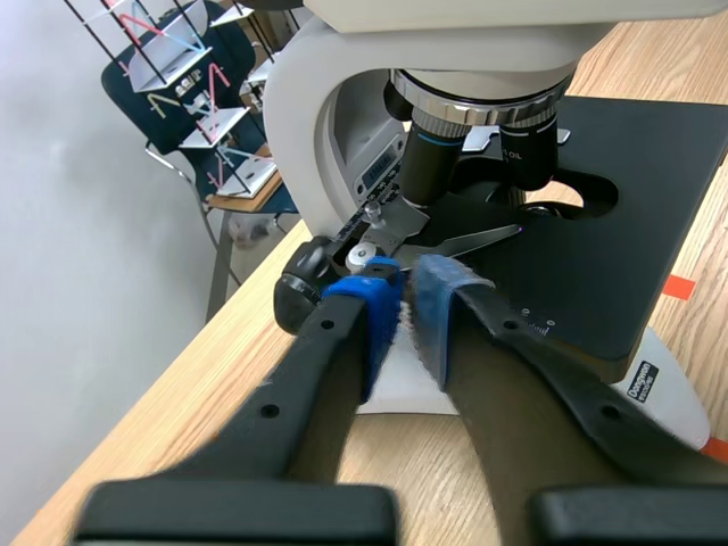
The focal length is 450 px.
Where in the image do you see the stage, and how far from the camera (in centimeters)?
[615, 217], 17.2 centimeters

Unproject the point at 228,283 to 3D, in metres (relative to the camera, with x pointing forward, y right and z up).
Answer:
(1.554, -0.485, -0.010)

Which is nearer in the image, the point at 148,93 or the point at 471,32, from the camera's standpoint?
the point at 471,32

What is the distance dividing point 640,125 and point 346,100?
0.135 meters

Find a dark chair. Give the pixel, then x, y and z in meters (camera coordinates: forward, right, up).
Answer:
[171, 102], at (1.110, -0.491, 0.446)

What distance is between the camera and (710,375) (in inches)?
11.55

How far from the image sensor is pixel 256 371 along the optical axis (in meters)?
0.428

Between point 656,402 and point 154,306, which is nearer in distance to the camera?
point 656,402

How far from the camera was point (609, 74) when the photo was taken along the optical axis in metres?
0.525

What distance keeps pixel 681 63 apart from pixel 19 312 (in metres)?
1.346

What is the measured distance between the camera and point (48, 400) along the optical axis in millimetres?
1106

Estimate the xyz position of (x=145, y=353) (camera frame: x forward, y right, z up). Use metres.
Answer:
(1.292, -0.647, -0.210)

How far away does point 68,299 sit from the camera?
3.761ft

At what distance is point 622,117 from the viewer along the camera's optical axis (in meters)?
0.204

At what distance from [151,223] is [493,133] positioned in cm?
134.0

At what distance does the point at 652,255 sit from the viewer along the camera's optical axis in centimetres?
15.8

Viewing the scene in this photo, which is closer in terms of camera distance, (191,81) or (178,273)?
(191,81)

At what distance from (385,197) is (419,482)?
20.9 cm

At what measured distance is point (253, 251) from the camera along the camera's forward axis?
5.091ft
